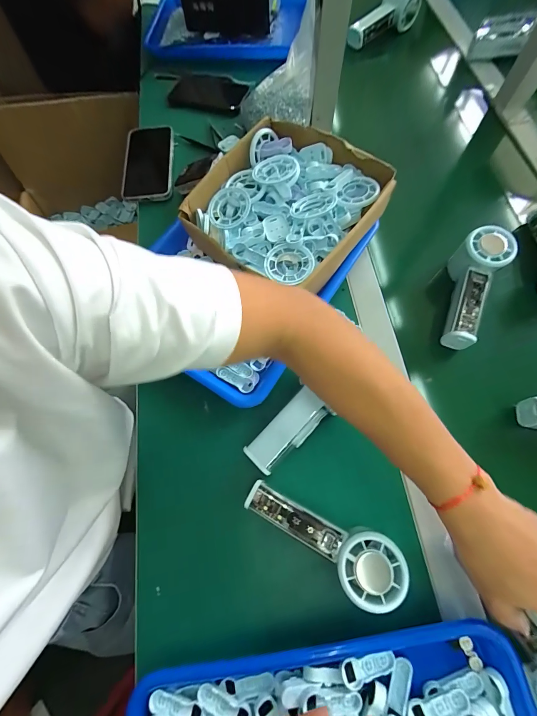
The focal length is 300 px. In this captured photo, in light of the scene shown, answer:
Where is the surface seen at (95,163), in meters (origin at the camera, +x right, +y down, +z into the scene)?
(-0.435, -0.489, 0.761)

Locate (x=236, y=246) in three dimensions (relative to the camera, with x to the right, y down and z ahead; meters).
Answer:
(-0.038, -0.135, 0.365)

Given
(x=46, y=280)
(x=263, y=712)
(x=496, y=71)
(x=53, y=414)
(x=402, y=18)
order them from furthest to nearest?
(x=402, y=18) → (x=496, y=71) → (x=263, y=712) → (x=53, y=414) → (x=46, y=280)

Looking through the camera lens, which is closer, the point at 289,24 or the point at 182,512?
the point at 182,512

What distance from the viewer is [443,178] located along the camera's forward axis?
647 millimetres

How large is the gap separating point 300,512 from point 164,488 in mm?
166

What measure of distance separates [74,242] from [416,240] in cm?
85.6

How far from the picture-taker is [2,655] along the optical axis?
22.3 cm

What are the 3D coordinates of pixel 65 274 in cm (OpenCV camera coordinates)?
(-9.9, -4.0, 14.7)

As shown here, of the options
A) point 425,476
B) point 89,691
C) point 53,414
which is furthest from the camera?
point 89,691

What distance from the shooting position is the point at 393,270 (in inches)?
35.95

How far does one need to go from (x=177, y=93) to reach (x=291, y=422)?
69.4 cm

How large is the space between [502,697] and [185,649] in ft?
0.908

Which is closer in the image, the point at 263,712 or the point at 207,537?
the point at 263,712

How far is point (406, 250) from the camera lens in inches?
33.06

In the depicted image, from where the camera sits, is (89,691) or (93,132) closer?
(93,132)

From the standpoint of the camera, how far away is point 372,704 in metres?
0.250

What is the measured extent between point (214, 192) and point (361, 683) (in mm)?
532

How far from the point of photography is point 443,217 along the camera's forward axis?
73.7 centimetres

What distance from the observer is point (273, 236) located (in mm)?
375

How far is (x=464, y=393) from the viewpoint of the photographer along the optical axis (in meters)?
0.422

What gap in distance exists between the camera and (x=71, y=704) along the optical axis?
2.856 ft

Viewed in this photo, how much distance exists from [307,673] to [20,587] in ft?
0.793
